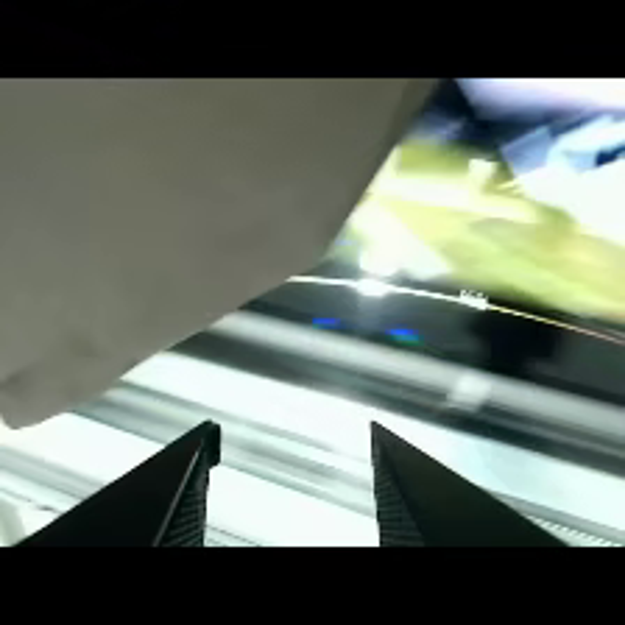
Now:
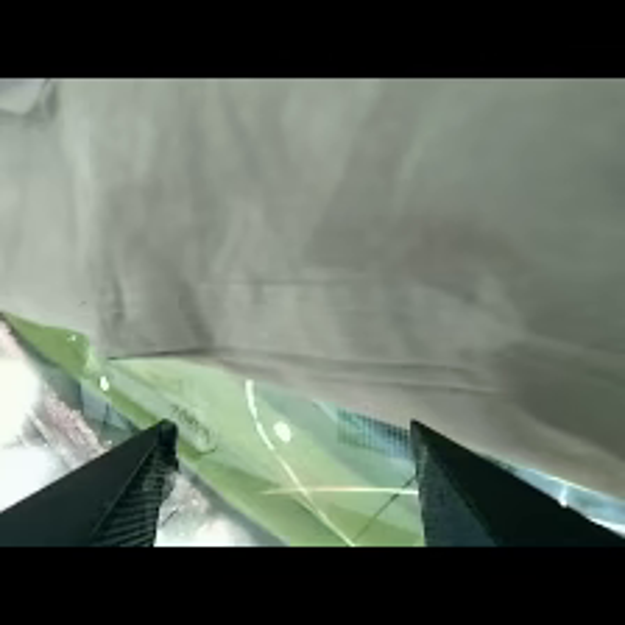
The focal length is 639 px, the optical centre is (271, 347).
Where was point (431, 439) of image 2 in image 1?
on the gripper
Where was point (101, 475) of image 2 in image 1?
on the gripper
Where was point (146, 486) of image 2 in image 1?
on the gripper
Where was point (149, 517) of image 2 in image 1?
on the gripper
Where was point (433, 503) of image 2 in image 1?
on the gripper
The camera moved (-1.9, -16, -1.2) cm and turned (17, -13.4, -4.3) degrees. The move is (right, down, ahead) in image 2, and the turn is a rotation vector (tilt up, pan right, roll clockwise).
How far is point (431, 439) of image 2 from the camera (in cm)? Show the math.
Same point in image 1: it moves with the camera, so can't triangulate
Estimated depth ≈ 15.4 cm
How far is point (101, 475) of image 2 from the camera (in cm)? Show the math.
Same point in image 1: it moves with the camera, so can't triangulate
Estimated depth ≈ 13.0 cm
